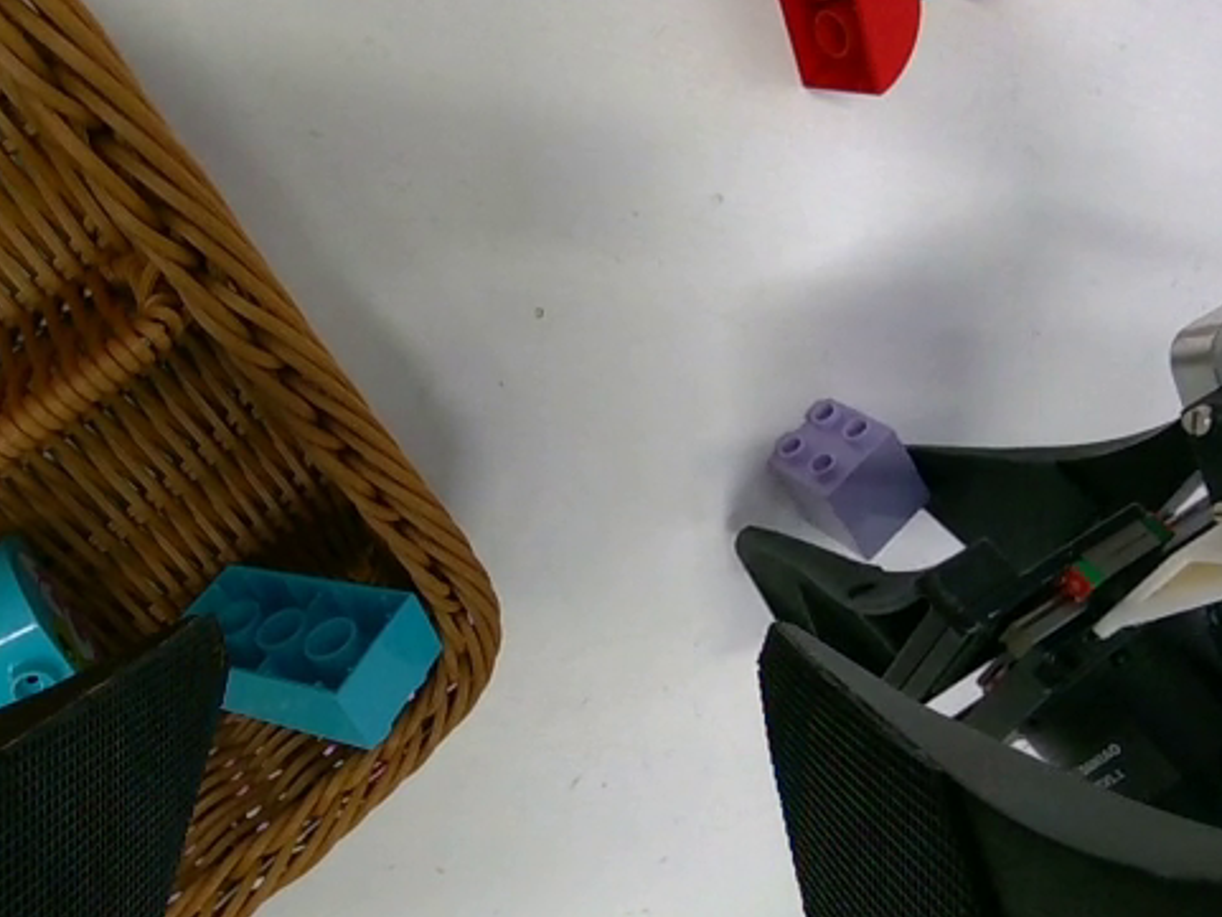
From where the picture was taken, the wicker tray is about 0.215 m away.
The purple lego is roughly 0.048 m across.
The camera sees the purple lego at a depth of 0.323 m.
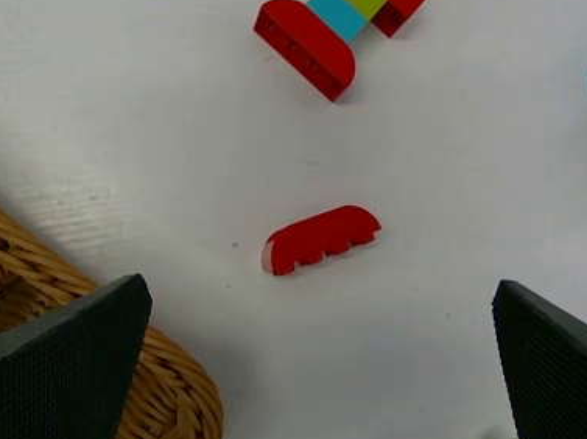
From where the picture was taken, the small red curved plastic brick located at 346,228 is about 0.327 m away.
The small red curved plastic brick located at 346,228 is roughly 0.020 m across.
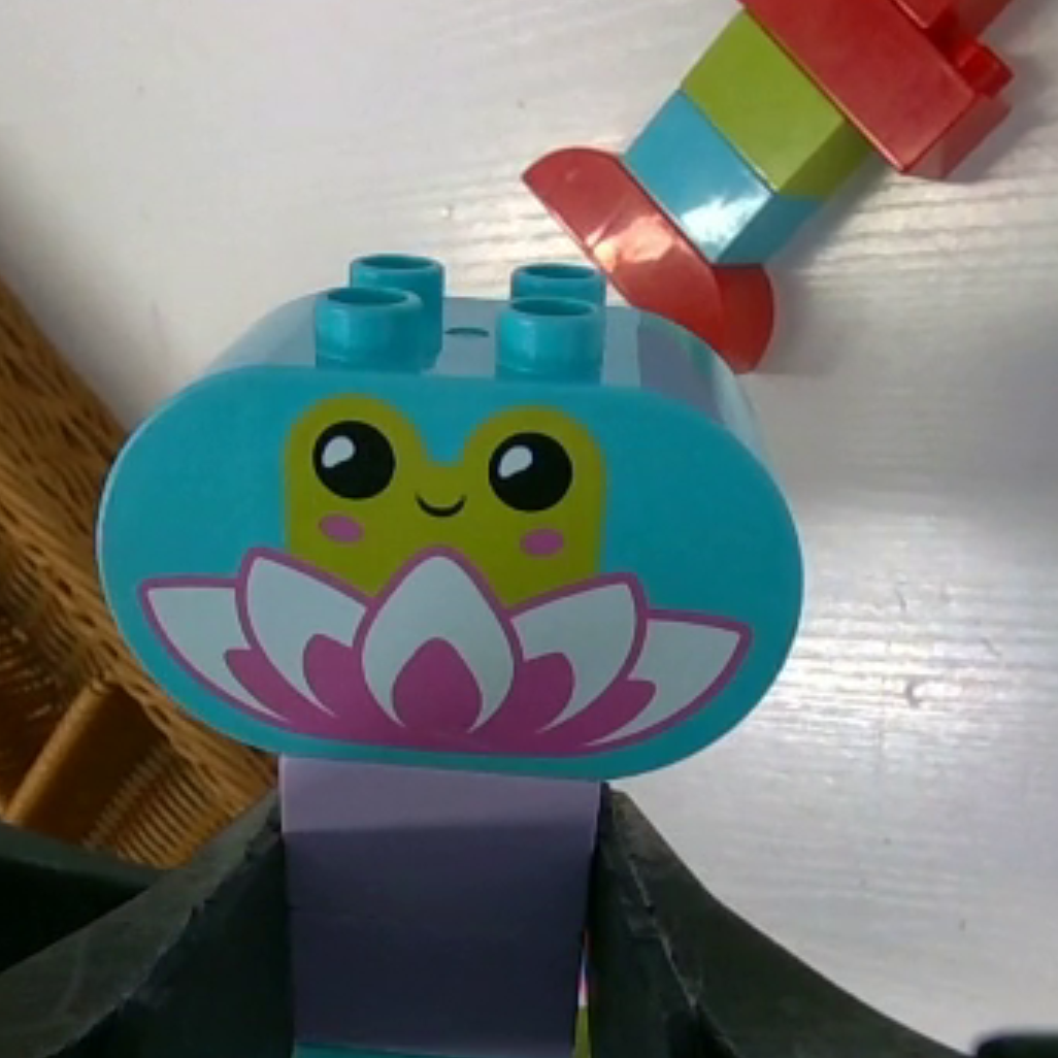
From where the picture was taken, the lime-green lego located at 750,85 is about 0.239 m away.
